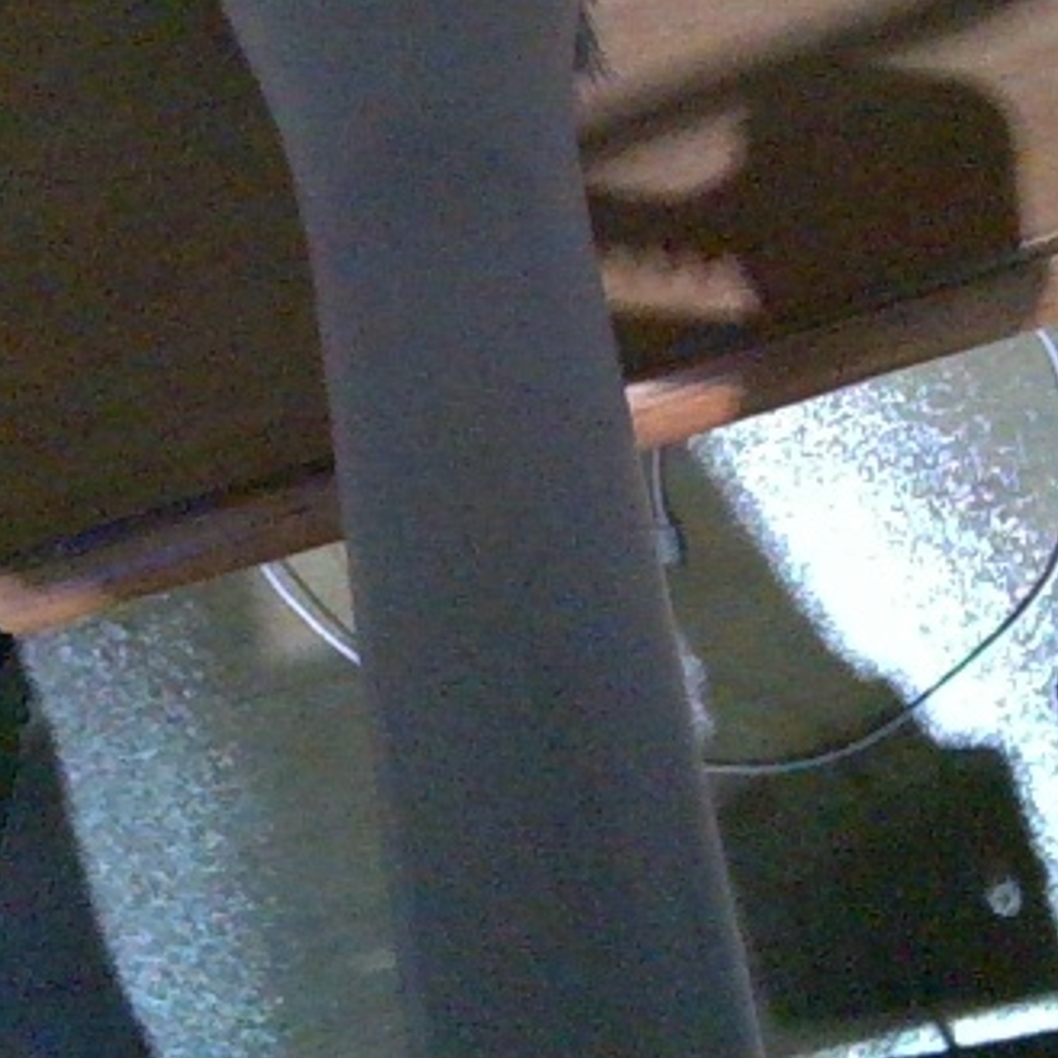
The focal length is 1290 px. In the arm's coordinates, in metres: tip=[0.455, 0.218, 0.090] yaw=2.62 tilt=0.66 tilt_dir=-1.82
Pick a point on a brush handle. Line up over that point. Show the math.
Brush handle: pixel (516, 680)
Spot straight below the gripper: (528, 679)
Offset right in the image ≈ 0.000 m
Offset up in the image ≈ 0.001 m
Image right, in the arm's axes = (cos(yaw), sin(yaw)) = (cos(2.62), sin(2.62)) = (-0.867, 0.498)
Image up, in the arm's axes = (-sin(yaw), cos(yaw)) = (-0.498, -0.867)
Move = offset right · image right + offset up · image up = 0.000 · (-0.867, 0.498) + 0.001 · (-0.498, -0.867) = (0.000, -0.001) m
New position = tip + move = (0.455, 0.218) + (0.000, -0.001) = (0.455, 0.217) m
Length of the move = √(0.000² + (-0.001)²) = 0.001 m
Lined up to begin with (within 0.02 m)? 0.001 < 0.02, so yes
